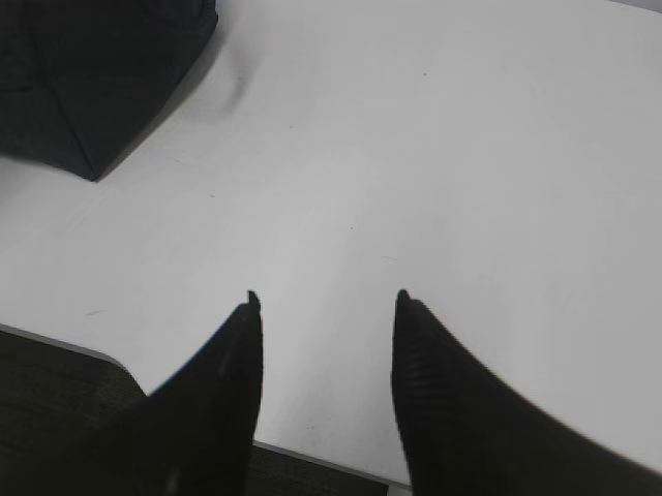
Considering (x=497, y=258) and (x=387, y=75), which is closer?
(x=497, y=258)

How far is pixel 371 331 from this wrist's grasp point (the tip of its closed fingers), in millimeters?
242

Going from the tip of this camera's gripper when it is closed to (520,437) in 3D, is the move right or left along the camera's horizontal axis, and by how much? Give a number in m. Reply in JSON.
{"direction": "right", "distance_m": 0.026}

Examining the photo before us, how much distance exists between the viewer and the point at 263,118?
1.529 feet

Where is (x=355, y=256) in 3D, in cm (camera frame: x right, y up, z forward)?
(1.7, -2.1, 39.1)

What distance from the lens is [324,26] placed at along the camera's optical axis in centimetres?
55.1

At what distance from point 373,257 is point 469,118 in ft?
0.622

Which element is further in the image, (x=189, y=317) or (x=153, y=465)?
(x=189, y=317)

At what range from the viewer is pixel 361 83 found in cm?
50.5

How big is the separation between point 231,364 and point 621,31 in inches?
26.26

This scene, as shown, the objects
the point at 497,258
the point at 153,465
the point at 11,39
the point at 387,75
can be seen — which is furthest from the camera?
the point at 387,75

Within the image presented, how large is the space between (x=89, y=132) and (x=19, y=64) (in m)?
0.069

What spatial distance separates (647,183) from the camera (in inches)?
18.13

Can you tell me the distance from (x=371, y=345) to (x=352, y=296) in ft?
0.130

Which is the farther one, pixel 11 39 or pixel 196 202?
pixel 196 202

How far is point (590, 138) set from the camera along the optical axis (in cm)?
48.8

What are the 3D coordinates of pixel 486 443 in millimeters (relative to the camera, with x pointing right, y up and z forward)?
(20, -28, 66)

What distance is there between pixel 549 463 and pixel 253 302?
0.307 meters

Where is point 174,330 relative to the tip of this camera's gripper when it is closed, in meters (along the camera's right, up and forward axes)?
(-0.107, -0.043, 0.224)

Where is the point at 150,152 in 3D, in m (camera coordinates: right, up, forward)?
(-0.154, 0.065, 0.430)

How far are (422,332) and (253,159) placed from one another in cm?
35.7

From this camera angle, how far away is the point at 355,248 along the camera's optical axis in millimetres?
395

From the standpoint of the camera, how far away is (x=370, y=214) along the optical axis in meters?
0.415

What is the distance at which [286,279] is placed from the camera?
1.229ft

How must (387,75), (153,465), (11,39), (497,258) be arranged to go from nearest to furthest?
(153,465) → (11,39) → (497,258) → (387,75)

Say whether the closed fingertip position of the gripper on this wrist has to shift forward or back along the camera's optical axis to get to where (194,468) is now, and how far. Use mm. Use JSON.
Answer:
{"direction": "back", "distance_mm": 55}

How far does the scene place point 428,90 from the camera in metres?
0.507
